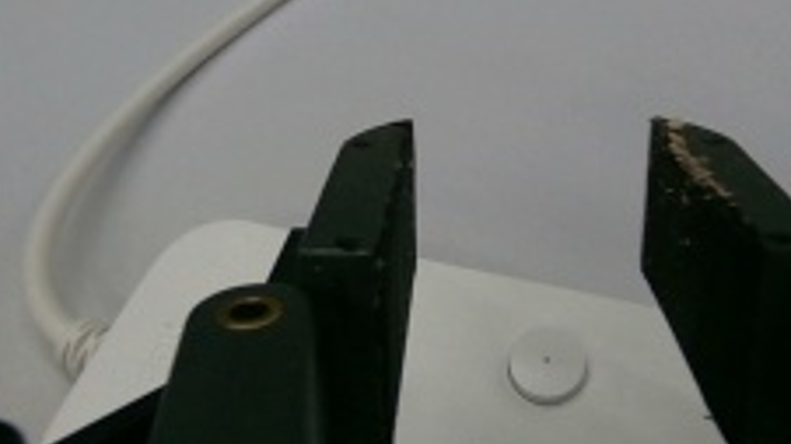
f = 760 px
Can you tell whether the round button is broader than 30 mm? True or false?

false

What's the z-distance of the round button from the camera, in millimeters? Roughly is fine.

142 mm or so.

